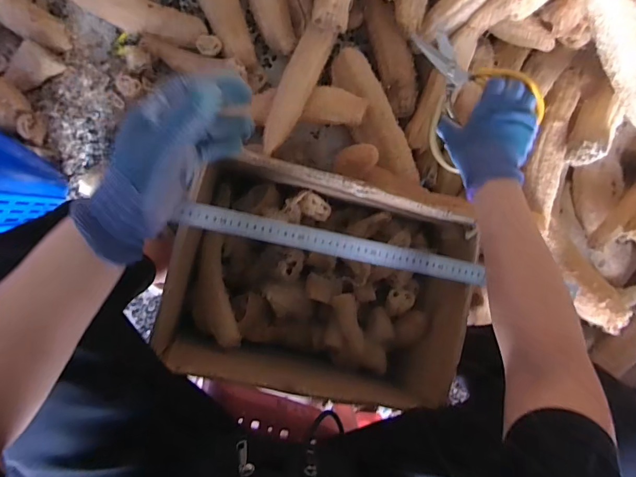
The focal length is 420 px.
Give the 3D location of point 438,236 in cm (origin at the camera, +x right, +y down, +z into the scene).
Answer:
(19.7, -0.4, 68.3)

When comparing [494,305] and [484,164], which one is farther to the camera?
[484,164]

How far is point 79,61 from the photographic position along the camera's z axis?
0.779 meters

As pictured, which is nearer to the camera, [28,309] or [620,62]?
[28,309]

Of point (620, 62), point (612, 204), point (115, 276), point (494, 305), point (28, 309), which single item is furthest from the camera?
point (612, 204)

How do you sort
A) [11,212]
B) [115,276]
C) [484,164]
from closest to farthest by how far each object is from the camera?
[115,276]
[484,164]
[11,212]

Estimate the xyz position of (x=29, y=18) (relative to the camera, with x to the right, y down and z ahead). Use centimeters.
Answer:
(-49.4, -37.7, 71.4)

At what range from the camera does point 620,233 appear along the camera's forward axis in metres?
0.783

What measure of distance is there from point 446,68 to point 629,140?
575 millimetres

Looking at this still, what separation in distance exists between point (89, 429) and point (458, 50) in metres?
0.827

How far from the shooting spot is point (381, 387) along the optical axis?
2.146ft

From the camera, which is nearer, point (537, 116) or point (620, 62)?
point (537, 116)

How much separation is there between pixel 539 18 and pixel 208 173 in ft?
2.153

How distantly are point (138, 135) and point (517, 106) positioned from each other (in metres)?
0.413

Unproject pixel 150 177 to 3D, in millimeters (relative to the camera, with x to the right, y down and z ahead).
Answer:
(-119, -44, 297)

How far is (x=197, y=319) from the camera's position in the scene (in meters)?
0.641

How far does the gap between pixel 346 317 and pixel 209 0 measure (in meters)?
0.621

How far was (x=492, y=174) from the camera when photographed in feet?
1.511

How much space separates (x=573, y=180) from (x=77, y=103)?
997 mm

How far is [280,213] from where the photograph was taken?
2.103 feet

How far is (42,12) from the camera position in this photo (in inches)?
28.56

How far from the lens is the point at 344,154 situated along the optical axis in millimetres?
762

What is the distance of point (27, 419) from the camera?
1.073 feet
